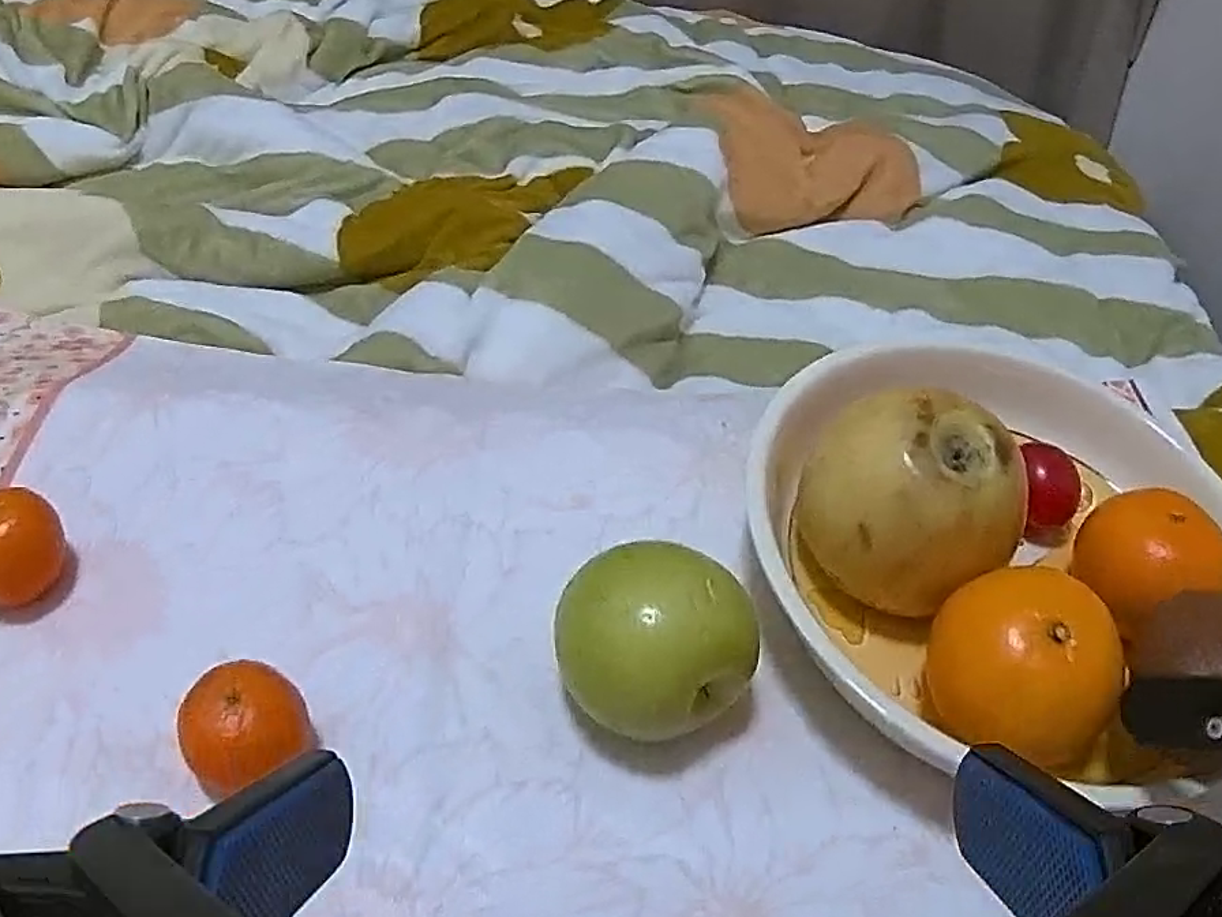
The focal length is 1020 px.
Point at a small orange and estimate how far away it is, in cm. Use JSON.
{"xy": [242, 726], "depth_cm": 23.7}
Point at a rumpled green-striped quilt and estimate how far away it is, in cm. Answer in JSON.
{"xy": [409, 235], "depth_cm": 71.9}
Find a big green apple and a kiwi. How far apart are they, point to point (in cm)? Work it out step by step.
Big green apple: pixel (655, 637), depth: about 25.7 cm
Kiwi: pixel (1207, 637), depth: about 25.3 cm
Gap across the image: about 15.4 cm
Depth gap = 25.7 - 25.3 = 0.4 cm
Total distance = sqrt(gap across the image^2 + depth gap^2) = sqrt(15.4^2 + 0.4^2) = 15.4 cm
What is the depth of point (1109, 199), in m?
0.99
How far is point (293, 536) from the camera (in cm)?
31.2
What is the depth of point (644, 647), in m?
0.26
